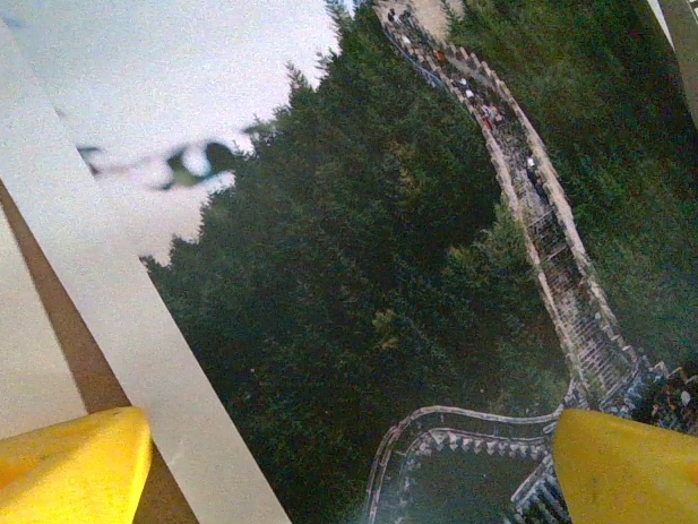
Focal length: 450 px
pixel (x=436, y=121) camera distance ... 14.8 centimeters
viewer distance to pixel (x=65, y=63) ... 10.6 centimeters
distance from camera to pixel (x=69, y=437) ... 7.6 centimeters
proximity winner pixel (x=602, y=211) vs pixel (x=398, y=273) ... pixel (x=398, y=273)
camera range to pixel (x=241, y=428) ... 10.4 centimeters
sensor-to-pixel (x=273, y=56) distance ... 12.9 centimeters
